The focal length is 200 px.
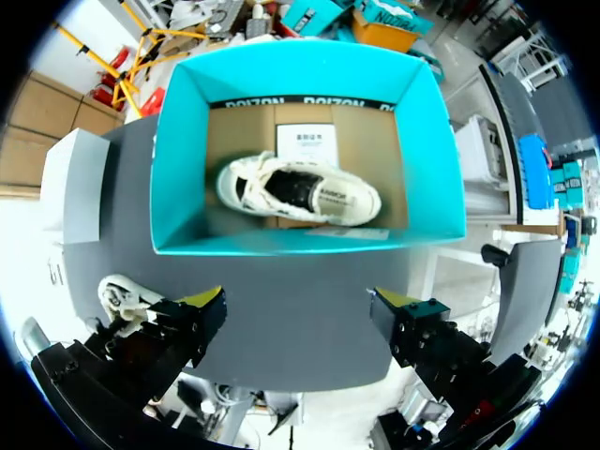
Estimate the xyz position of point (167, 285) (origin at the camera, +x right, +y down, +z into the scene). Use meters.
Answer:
(-0.287, 0.137, 0.348)

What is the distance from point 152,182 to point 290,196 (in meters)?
0.195

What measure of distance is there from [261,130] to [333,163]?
0.148 metres

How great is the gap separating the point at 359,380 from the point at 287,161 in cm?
50.3

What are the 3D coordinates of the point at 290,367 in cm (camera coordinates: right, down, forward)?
(-2.1, 31.7, 35.2)

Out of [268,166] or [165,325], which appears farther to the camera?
[268,166]

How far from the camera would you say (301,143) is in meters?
0.342

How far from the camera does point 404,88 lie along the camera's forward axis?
0.264m

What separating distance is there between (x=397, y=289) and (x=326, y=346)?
0.187m

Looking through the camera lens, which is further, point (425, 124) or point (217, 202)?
point (217, 202)

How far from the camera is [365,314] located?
1.151 ft

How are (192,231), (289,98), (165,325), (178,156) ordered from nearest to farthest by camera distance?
(165,325)
(178,156)
(192,231)
(289,98)

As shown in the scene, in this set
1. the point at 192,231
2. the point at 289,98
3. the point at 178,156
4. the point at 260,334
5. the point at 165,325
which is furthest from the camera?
the point at 260,334

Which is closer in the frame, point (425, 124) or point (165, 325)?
point (165, 325)

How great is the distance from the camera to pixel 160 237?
20.4cm

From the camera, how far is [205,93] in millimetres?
280

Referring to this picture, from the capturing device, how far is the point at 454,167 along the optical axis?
7.84 inches

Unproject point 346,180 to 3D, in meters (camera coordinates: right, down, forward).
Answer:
(0.070, -0.063, 0.288)

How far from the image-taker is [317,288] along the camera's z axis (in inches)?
13.73

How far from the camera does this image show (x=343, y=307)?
0.350 metres

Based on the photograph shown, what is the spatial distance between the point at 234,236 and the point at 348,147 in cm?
25.1

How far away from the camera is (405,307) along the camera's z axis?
0.249ft
